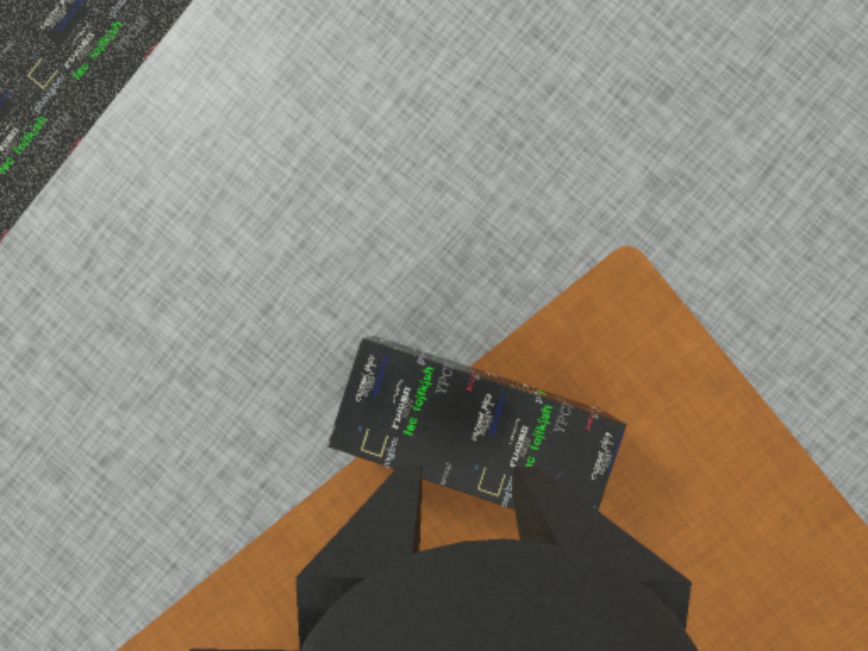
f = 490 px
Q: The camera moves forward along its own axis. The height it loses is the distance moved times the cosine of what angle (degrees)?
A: 2
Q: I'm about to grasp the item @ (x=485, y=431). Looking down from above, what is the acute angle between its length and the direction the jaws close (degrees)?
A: 17
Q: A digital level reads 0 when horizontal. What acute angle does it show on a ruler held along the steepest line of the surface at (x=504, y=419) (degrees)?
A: 0
